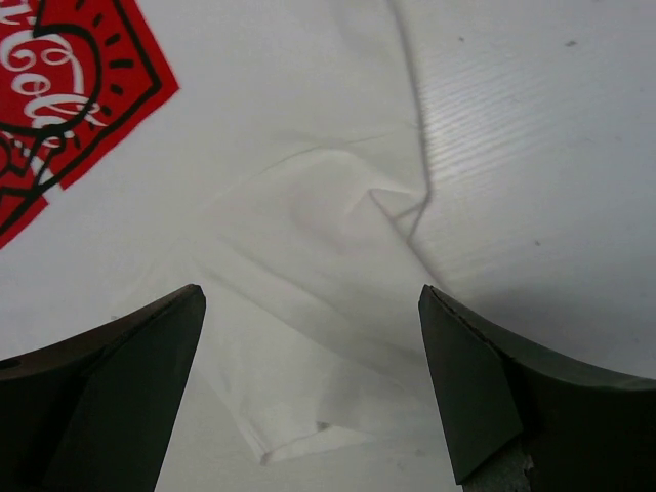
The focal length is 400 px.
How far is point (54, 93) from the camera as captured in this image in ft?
1.01

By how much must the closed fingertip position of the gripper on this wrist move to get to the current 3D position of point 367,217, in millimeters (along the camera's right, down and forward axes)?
(29, -36, 83)

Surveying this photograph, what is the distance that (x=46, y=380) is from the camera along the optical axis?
0.07 metres

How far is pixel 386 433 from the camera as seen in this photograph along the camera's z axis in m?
0.24

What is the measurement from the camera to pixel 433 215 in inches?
8.67

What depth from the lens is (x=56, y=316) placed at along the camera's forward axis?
12.97 inches

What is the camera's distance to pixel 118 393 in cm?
9.0

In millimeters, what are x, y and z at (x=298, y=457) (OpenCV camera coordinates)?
(-20, 136, 264)

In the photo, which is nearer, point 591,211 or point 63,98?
point 591,211

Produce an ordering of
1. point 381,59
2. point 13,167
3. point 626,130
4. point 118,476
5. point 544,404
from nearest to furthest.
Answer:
point 544,404
point 118,476
point 626,130
point 381,59
point 13,167

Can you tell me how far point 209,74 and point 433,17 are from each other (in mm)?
141

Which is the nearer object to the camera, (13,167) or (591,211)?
(591,211)

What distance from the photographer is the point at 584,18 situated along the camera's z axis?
0.619ft

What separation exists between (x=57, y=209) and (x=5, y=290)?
0.332 feet

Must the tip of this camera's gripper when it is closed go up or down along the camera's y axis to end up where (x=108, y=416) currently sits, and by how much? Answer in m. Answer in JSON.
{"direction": "down", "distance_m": 0.019}

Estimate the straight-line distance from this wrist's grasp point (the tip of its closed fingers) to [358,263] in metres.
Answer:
0.09

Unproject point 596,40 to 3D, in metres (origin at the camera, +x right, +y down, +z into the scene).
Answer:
(0.127, -0.100, 0.188)

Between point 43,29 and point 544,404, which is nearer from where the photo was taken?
point 544,404

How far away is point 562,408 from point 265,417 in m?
0.24

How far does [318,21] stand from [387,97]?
6.3cm

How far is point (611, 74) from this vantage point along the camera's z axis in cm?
18.7

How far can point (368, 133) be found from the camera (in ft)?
0.75

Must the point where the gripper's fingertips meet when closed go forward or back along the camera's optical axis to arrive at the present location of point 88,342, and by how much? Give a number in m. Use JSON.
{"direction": "back", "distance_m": 0.060}

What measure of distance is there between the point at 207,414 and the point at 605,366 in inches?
9.79

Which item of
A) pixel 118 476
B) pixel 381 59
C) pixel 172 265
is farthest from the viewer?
pixel 172 265

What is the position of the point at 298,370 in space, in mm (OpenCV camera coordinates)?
(-19, 76, 257)

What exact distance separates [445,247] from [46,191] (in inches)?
12.26
